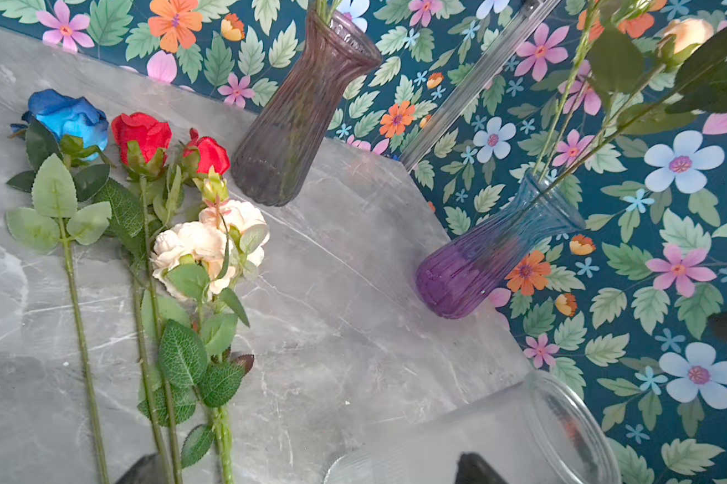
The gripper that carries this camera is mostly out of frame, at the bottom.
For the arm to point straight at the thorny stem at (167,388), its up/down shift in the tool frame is 126 mm down.
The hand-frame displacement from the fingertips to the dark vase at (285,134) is 29 mm left, 18 mm up and 407 mm forward.
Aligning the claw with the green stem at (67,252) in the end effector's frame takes 201 mm left and 41 mm down.
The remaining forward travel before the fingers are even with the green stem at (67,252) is 221 mm.
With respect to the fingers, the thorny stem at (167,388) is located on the left.
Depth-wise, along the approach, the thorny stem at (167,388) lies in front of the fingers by 162 mm.
